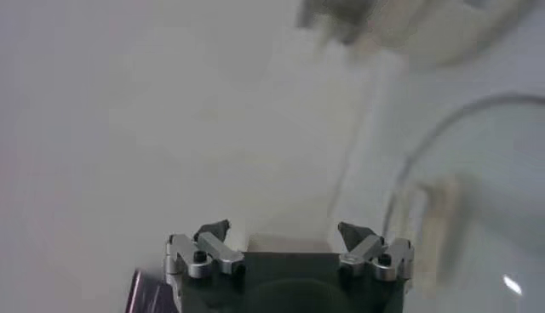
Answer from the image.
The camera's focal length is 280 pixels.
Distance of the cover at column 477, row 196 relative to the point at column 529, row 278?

9.6cm

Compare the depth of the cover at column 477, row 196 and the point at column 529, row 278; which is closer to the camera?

The point at column 529, row 278

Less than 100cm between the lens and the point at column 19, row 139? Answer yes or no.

Yes

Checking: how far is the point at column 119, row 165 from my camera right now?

73.5cm

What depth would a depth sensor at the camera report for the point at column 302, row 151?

70.2cm

